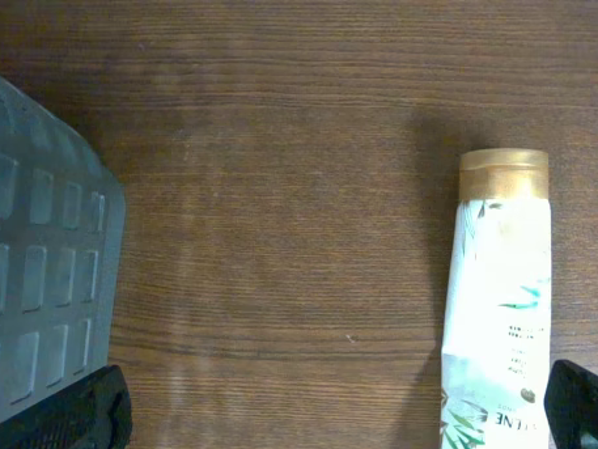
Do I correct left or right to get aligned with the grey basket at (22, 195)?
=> That's left.
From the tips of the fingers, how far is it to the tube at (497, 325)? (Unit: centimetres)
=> My estimate: 17.0 centimetres.
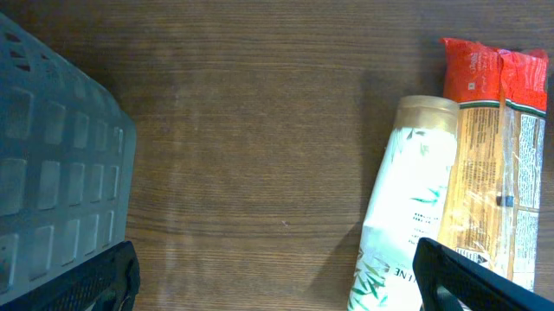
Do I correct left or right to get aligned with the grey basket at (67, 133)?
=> That's left.
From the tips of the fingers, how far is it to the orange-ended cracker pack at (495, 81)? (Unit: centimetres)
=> My estimate: 24.3 centimetres.
